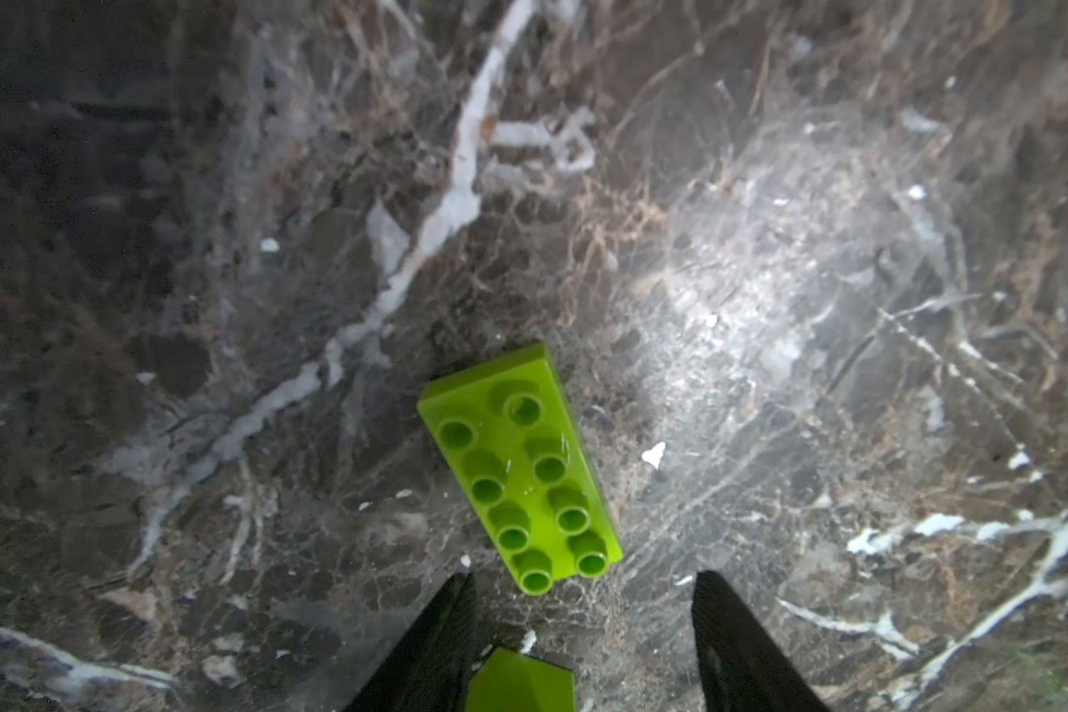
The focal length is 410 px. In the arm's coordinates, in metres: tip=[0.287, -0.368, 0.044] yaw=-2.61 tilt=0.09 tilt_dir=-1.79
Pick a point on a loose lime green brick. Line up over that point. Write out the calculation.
Loose lime green brick: pixel (518, 466)
Where the gripper would land: (574, 539)
Offset right in the picture ≈ -0.014 m
Offset up in the picture ≈ 0.021 m
Picture right, in the arm's axes = (cos(yaw), sin(yaw)) = (cos(-2.61), sin(-2.61)) = (-0.862, -0.507)
Picture up, in the arm's axes = (-sin(yaw), cos(yaw)) = (0.507, -0.862)
Move = offset right × picture right + offset up × picture up = -0.014 × (-0.862, -0.507) + 0.021 × (0.507, -0.862) = (0.023, -0.011) m
New position = tip + move = (0.287, -0.368) + (0.023, -0.011) = (0.310, -0.379) m
Distance to move = √(0.023² + (-0.011)²) = 0.025 m
Already lined up (within 0.02 m)? 0.025 ≥ 0.02, so no
